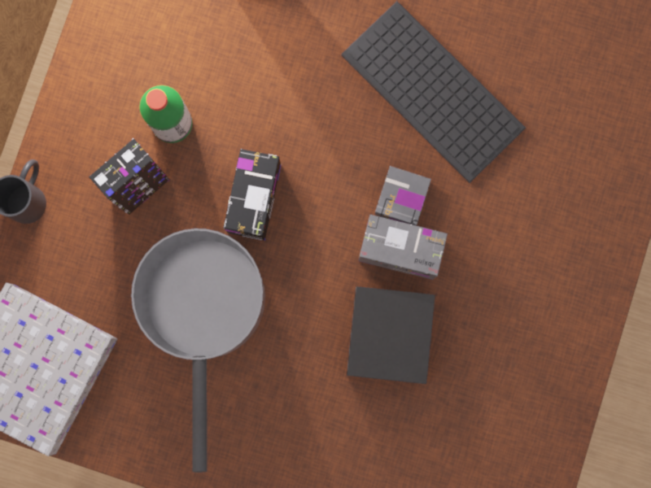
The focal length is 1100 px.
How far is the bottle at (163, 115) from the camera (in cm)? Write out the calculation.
Actual size ≈ 6.4 cm
Opposite edges: (150, 126), (183, 101)
Size in pixels = √((183 − 150)² + (126 − 101)²) = 41 px
Depth = focal length × actual size / size in pixels = 1100 × 6.4 / 41 = 171.7 cm
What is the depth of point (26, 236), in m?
1.805
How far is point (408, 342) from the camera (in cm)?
172.9
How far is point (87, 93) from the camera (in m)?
1.831
